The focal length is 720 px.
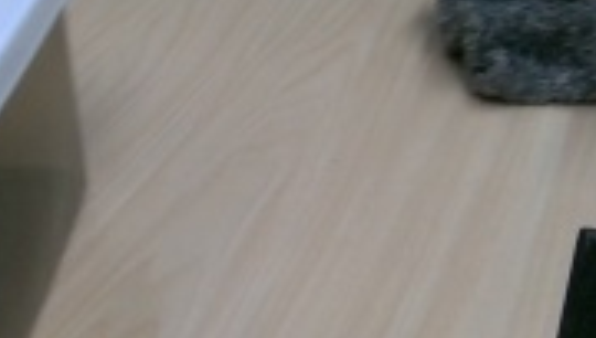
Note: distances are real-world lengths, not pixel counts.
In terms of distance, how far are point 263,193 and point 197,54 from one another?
0.141 m

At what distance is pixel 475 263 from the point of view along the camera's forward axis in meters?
0.327

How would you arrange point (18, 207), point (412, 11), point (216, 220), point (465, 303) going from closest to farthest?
point (18, 207) → point (465, 303) → point (216, 220) → point (412, 11)

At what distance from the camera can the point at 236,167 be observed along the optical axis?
37.6 cm

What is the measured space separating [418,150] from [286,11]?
167 millimetres

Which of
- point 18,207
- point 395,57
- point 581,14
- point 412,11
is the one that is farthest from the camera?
point 412,11

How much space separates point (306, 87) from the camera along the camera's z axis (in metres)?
0.432

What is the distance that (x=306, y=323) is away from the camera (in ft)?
0.984

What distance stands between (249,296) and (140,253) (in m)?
0.058

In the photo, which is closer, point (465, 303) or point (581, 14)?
point (465, 303)

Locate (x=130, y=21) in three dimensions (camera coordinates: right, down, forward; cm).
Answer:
(-11.8, -10.4, 49.9)

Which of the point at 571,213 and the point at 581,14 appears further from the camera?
the point at 581,14

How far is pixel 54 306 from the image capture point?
0.305 m

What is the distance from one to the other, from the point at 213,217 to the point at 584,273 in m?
0.262

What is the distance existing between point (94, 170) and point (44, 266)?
0.265 ft

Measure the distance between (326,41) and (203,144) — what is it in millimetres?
124

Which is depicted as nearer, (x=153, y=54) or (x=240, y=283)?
(x=240, y=283)

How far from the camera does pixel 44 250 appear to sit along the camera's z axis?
0.307 m

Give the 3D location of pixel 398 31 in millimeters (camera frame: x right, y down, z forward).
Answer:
(61, -86, 477)

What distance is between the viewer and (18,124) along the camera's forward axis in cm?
26.7

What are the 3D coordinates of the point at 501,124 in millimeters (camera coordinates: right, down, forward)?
(104, -23, 401)

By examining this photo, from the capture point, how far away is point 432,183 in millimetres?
367

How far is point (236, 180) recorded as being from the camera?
369 mm
